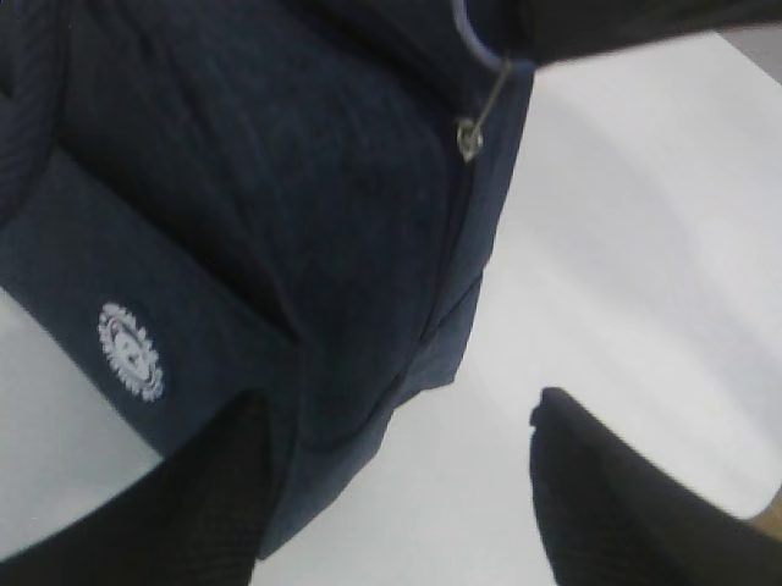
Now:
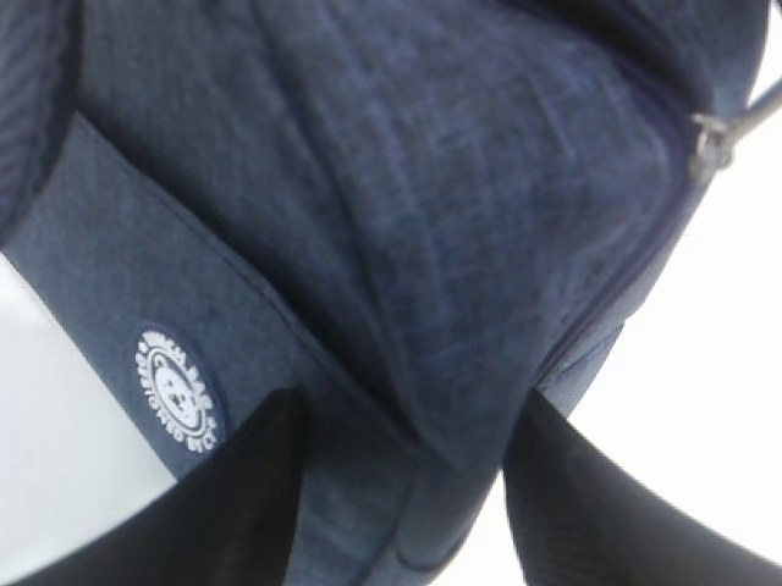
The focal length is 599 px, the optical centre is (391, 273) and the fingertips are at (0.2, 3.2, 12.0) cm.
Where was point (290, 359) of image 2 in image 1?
[208, 307]
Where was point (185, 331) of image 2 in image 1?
[134, 298]
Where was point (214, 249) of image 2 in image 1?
[146, 230]
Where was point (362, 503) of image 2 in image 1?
[276, 406]
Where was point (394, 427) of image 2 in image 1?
[286, 340]
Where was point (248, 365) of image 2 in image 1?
[180, 318]
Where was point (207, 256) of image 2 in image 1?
[142, 237]
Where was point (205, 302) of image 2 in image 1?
[146, 273]
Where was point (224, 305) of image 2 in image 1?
[159, 274]
